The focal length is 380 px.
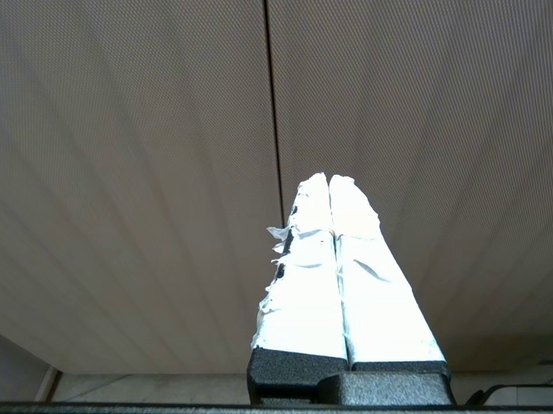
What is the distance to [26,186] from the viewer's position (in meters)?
0.312

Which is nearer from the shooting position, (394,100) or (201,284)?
(394,100)

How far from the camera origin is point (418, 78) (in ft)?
0.729

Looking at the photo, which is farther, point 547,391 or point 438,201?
point 547,391

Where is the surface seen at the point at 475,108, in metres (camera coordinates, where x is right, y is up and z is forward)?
(0.129, 0.064, 0.236)

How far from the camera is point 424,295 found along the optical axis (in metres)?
0.430

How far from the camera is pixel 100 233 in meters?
0.355

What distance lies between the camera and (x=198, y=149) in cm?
27.3

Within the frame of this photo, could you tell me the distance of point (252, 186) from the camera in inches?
11.80

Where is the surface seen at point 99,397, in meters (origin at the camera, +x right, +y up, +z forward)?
(-0.335, -0.361, 0.720)

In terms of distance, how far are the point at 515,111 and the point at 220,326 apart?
1.392 feet

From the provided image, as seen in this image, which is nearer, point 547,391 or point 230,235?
point 230,235

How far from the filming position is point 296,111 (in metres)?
0.245

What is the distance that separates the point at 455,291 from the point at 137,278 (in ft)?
1.178

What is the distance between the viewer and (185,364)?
63.2 cm

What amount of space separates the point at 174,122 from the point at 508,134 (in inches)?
9.00

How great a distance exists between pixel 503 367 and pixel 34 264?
0.718 metres
